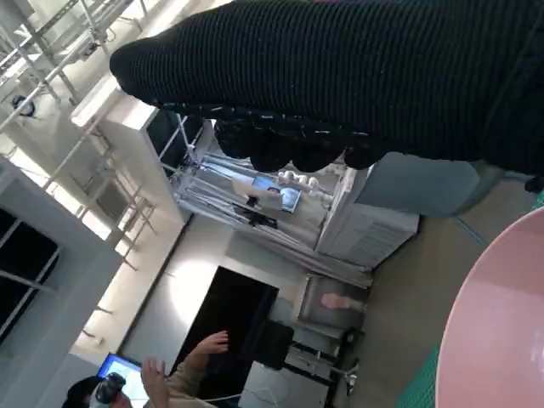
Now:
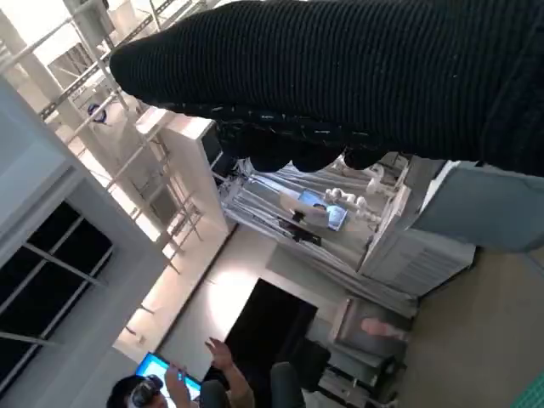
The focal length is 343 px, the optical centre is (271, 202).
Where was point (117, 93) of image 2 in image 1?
[45, 84]
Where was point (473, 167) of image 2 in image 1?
hidden
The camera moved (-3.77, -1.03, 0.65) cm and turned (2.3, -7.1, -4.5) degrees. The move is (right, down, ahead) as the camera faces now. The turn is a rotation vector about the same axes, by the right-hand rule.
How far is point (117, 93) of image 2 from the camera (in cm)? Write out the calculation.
Same point in image 1: (45, 84)
Lens distortion: small
With the camera's turn undone = (45, 84) rotated by (-2.3, 7.1, 4.5) degrees = (112, 92)
Parallax in x = 112 - 117 = -5 px, too small to triangulate
Depth ≈ 270.3 cm
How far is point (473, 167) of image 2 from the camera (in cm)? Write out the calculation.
Same point in image 1: hidden, so can't triangulate
Depth ≈ 98.4 cm
